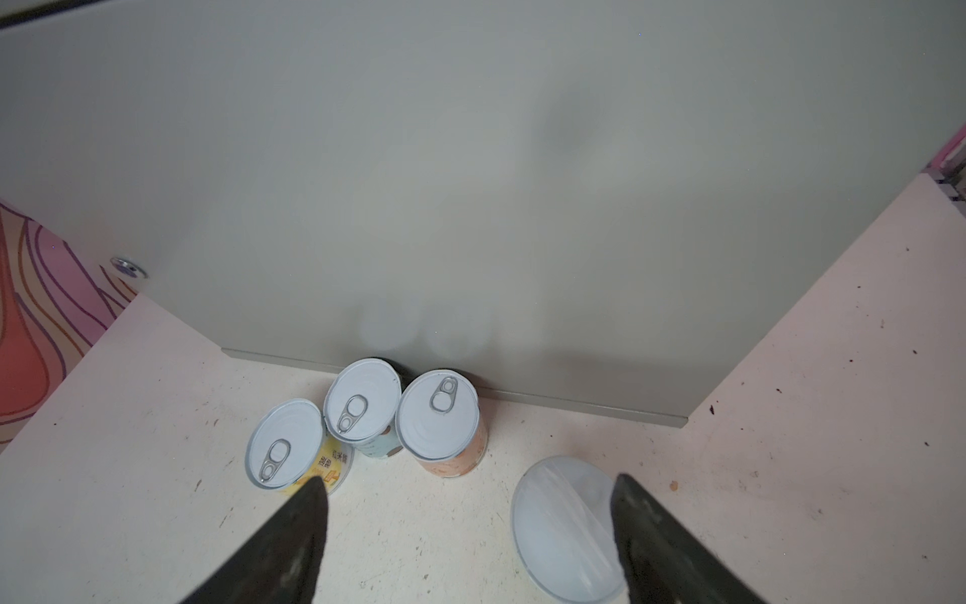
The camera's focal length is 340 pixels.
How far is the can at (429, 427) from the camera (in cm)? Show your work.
Actual size ≈ 7.1 cm
Edges: (399, 436), (479, 414)
Size in pixels = √((479 − 399)² + (436 − 414)²) = 83 px
Depth = focal length × actual size / size in pixels = 340 × 7.1 / 83 = 29.1 cm
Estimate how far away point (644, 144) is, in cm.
12.1
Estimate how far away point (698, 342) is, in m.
0.21
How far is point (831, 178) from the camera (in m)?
0.12
